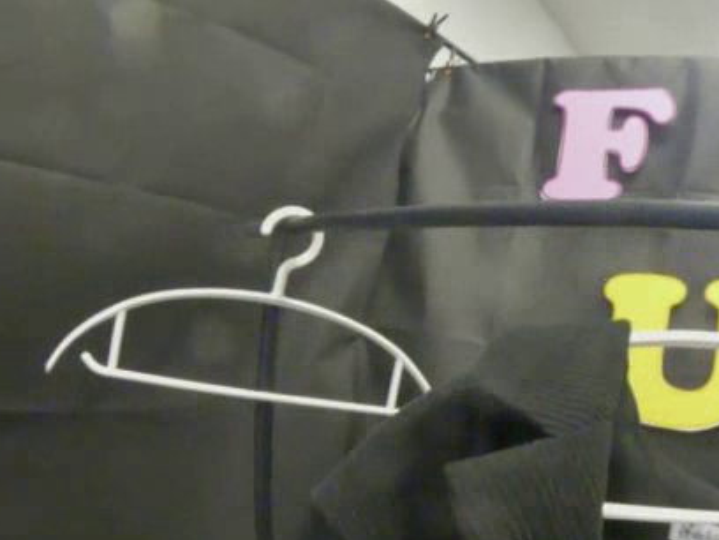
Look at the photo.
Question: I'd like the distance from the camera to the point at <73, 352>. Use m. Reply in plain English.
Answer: The z-distance from the camera to the point at <73, 352> is 0.840 m.

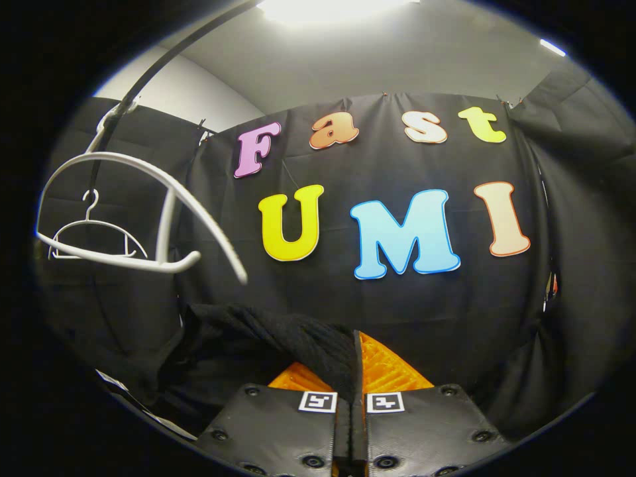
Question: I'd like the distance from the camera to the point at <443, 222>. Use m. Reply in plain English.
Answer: The z-distance from the camera to the point at <443, 222> is 0.565 m.

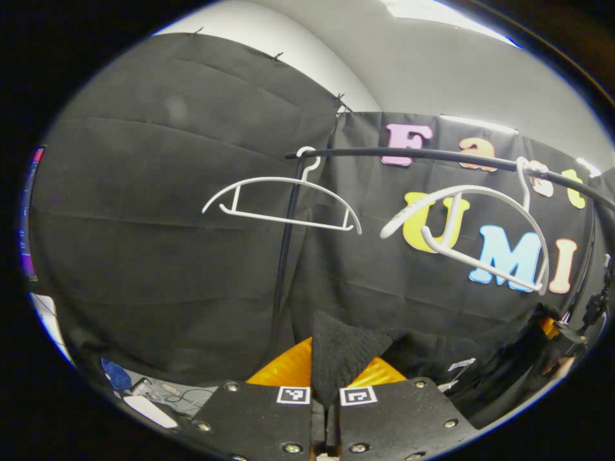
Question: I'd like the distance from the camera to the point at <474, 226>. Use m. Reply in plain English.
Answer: The z-distance from the camera to the point at <474, 226> is 0.695 m.

